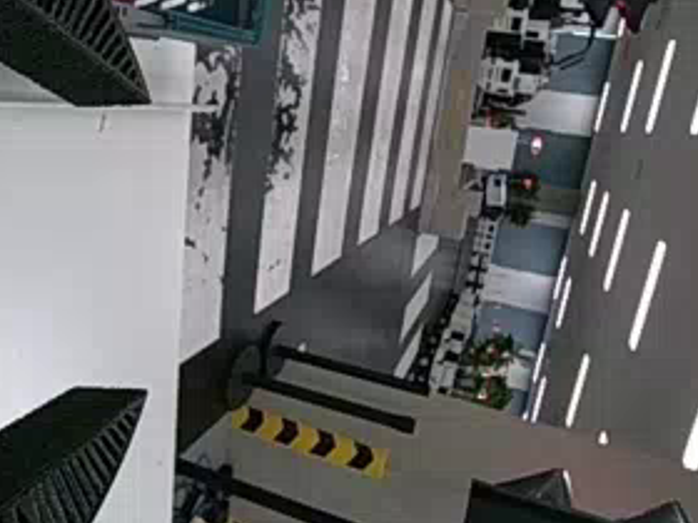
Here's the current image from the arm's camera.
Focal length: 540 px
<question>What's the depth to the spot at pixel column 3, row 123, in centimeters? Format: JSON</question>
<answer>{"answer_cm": 40.1}</answer>
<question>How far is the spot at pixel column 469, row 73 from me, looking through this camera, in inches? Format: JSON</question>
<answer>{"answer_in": 276.6}</answer>
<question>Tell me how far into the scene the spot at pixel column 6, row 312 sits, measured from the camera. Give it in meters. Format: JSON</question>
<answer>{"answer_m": 0.441}</answer>
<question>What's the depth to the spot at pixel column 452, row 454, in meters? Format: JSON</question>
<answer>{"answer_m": 2.615}</answer>
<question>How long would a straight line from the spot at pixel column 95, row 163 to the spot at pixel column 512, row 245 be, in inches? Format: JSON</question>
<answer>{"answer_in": 570.2}</answer>
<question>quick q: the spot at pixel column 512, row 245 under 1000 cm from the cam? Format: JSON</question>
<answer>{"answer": false}</answer>
